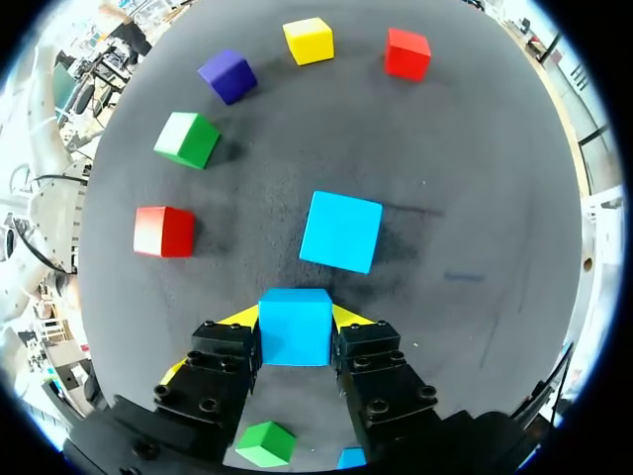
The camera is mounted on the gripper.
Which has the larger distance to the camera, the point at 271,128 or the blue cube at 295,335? point at 271,128
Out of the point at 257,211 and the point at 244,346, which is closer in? point at 244,346
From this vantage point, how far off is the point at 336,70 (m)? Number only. 0.123
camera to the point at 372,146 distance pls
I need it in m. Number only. 0.115
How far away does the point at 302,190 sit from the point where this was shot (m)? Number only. 0.119
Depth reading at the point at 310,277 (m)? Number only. 0.114
